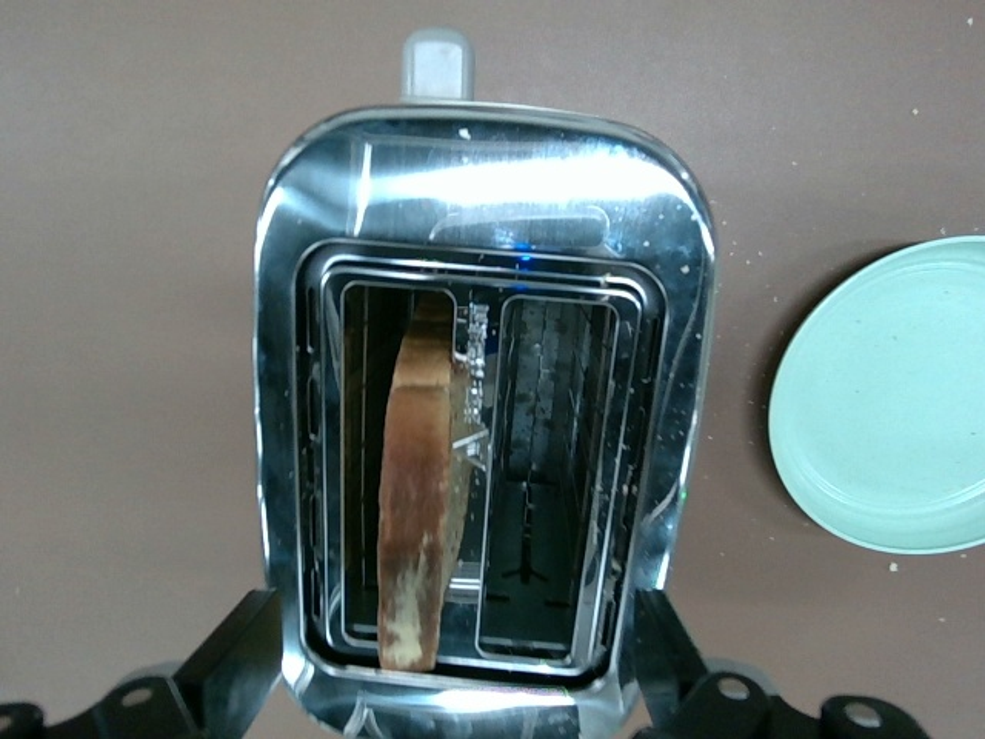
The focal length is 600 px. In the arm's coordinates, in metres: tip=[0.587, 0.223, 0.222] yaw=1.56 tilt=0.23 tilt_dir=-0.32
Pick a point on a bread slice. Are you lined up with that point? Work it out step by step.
Bread slice: pixel (422, 478)
Spot straight below the gripper: (477, 512)
Gap right in the image ≈ -0.009 m
Gap up in the image ≈ 0.035 m
Image right, in the arm's axes = (cos(yaw), sin(yaw)) = (cos(1.56), sin(1.56)) = (0.011, 1.000)
Image up, in the arm's axes = (-sin(yaw), cos(yaw)) = (-1.000, 0.011)
Move = gap right * image right + gap up * image up = -0.009 * (0.011, 1.000) + 0.035 * (-1.000, 0.011) = (-0.035, -0.009) m
Target = tip + move = (0.587, 0.223) + (-0.035, -0.009) = (0.552, 0.214) m
Length of the move = sqrt((-0.035)^2 + (-0.009)^2) = 0.036 m
Lined up (within 0.02 m)? 0.036 >= 0.02, so no
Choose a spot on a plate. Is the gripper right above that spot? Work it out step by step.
Plate: pixel (878, 401)
Spot straight below the gripper: (477, 512)
Gap right in the image ≈ 0.233 m
Gap up in the image ≈ -0.020 m (as if seen from straight overhead; perspective puts the point's pixel above the landing spot)
Image right, in the arm's axes = (cos(yaw), sin(yaw)) = (cos(1.56), sin(1.56)) = (0.011, 1.000)
Image up, in the arm's axes = (-sin(yaw), cos(yaw)) = (-1.000, 0.011)
Move = gap right * image right + gap up * image up = 0.233 * (0.011, 1.000) + (-0.020) * (-1.000, 0.011) = (0.023, 0.233) m
Target = tip + move = (0.587, 0.223) + (0.023, 0.233) = (0.610, 0.456) m
Length of the move = sqrt(0.023^2 + 0.233^2) = 0.234 m
Lined up (within 0.02 m)? 0.234 >= 0.02, so no
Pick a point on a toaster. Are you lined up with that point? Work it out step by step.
Toaster: pixel (556, 227)
Spot straight below the gripper: (477, 512)
Gap right in the image ≈ 0.026 m
Gap up in the image ≈ 0.097 m
Image right, in the arm's axes = (cos(yaw), sin(yaw)) = (cos(1.56), sin(1.56)) = (0.011, 1.000)
Image up, in the arm's axes = (-sin(yaw), cos(yaw)) = (-1.000, 0.011)
Move = gap right * image right + gap up * image up = 0.026 * (0.011, 1.000) + 0.097 * (-1.000, 0.011) = (-0.097, 0.027) m
Target = tip + move = (0.587, 0.223) + (-0.097, 0.027) = (0.490, 0.250) m
Length of the move = sqrt((-0.097)^2 + 0.027^2) = 0.101 m
Lined up (within 0.02 m)? 0.101 >= 0.02, so no
